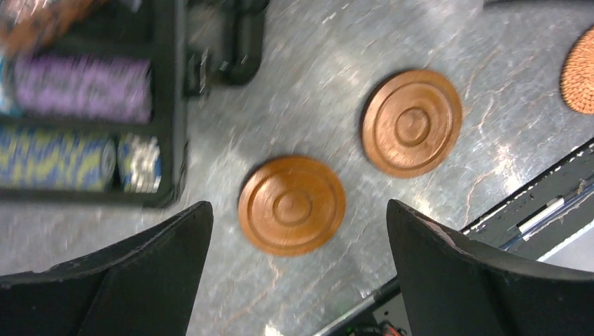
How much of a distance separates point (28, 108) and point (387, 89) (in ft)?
0.887

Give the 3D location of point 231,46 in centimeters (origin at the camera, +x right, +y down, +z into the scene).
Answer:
(-5.8, -10.1, 25.0)

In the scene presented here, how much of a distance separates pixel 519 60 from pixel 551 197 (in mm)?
193

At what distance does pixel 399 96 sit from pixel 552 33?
183 millimetres

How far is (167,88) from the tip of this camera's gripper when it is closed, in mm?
128

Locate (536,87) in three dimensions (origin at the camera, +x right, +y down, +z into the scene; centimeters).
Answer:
(25.9, -8.9, 32.9)

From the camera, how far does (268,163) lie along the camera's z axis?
291 mm

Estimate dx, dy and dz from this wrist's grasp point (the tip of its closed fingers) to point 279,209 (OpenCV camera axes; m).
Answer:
(-0.020, 0.022, 0.153)

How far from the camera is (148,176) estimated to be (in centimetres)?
21.1

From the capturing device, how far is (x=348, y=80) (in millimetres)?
283

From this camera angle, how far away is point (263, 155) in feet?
0.948

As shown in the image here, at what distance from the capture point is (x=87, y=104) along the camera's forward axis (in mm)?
186

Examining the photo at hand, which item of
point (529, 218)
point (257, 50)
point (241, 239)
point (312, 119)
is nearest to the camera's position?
point (257, 50)

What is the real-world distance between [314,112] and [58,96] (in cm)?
19.0

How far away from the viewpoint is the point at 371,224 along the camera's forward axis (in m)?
0.342

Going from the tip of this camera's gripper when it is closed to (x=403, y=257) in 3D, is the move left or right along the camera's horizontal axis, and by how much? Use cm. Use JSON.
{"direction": "right", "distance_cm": 4.3}

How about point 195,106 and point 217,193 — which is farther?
point 217,193

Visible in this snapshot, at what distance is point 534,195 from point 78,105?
481mm

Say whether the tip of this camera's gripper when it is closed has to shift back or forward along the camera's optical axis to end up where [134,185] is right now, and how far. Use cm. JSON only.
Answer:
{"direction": "forward", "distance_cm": 6.3}

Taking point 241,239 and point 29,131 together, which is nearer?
point 29,131

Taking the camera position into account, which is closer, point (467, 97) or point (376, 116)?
point (376, 116)

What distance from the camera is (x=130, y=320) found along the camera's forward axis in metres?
0.078

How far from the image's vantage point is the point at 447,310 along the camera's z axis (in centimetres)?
8.6

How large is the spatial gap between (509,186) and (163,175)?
38.5 centimetres

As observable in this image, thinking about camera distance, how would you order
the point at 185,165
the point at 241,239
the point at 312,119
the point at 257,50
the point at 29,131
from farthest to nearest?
the point at 241,239, the point at 312,119, the point at 185,165, the point at 257,50, the point at 29,131

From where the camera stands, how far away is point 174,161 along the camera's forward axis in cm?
22.1

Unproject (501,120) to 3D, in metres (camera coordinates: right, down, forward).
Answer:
(0.222, -0.054, 0.333)
